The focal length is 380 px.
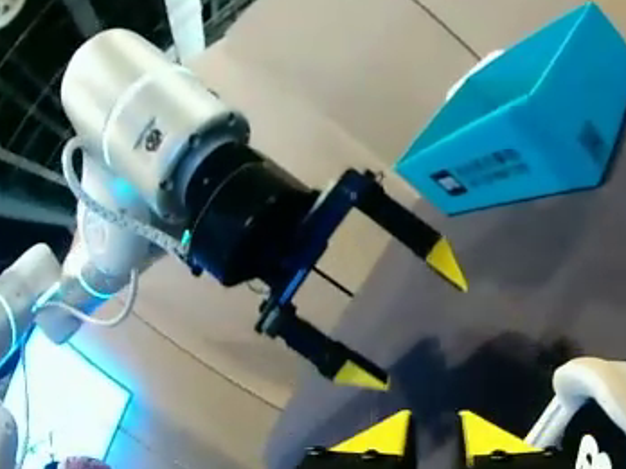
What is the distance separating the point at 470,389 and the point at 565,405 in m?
0.216

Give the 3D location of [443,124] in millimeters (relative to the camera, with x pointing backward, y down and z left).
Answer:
(-711, -227, -250)

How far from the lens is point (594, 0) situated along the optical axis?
1.440 metres

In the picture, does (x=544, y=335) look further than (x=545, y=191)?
No

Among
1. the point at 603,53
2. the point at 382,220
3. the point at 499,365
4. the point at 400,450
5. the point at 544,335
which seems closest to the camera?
the point at 400,450

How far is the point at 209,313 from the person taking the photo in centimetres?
170.8

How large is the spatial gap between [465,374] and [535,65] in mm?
574

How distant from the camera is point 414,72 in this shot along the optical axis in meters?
1.795

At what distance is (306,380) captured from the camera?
2.679 feet

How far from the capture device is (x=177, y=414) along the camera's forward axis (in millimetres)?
1692

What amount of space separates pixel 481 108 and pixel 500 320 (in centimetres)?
54.4

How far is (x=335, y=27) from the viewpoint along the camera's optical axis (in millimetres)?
1755

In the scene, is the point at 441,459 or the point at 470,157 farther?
the point at 470,157

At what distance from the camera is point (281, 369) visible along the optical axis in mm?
1753

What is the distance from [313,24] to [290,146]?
2.187 ft

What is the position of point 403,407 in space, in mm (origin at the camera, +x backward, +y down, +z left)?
(-428, 215, -104)

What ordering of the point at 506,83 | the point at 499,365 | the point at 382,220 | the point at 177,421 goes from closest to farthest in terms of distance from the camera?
the point at 382,220
the point at 499,365
the point at 506,83
the point at 177,421

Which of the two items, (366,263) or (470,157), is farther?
(366,263)

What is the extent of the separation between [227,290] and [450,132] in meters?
1.248

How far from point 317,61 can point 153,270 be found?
4.126 ft

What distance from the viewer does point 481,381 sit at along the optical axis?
1.096ft

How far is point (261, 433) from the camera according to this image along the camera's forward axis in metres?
1.775

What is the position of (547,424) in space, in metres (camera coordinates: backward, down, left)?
(-0.147, 0.098, -0.114)
